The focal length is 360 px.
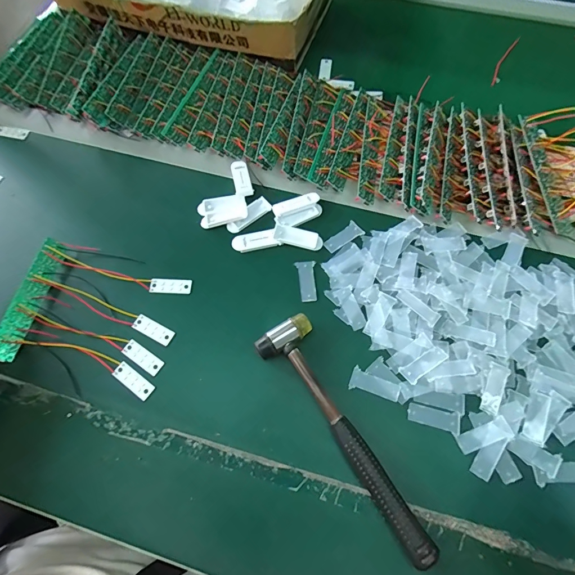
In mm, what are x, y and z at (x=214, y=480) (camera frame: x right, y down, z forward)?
(-67, 178, 332)

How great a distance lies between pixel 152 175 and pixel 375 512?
45.7 centimetres

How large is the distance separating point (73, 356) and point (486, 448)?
16.49 inches

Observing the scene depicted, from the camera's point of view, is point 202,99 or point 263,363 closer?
point 263,363

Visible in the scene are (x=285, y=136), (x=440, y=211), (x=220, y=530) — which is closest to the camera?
(x=220, y=530)

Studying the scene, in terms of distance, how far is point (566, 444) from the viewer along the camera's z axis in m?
0.333

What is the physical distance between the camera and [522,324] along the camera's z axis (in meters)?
0.373

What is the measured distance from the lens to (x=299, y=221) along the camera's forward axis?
434 millimetres

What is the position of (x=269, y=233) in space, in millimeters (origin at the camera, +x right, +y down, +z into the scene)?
(-21, -63, 419)

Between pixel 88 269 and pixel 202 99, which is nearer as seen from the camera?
pixel 88 269

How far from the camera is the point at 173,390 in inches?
14.32

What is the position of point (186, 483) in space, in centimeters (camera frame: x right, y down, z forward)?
(-9.3, 18.1, 33.2)

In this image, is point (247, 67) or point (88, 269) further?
point (247, 67)

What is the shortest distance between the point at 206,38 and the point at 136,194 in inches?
10.62

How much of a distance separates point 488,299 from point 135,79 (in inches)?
21.21

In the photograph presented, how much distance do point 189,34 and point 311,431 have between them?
0.579 m

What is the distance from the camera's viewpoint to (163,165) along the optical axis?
0.484 meters

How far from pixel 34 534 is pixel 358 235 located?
0.495 meters

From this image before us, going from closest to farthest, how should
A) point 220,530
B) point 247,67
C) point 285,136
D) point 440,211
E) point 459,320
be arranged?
point 220,530 < point 459,320 < point 440,211 < point 285,136 < point 247,67

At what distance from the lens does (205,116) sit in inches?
19.17

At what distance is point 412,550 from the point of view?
11.74 inches

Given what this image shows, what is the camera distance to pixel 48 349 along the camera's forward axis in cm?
38.0

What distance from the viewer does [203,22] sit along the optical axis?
1.679 ft
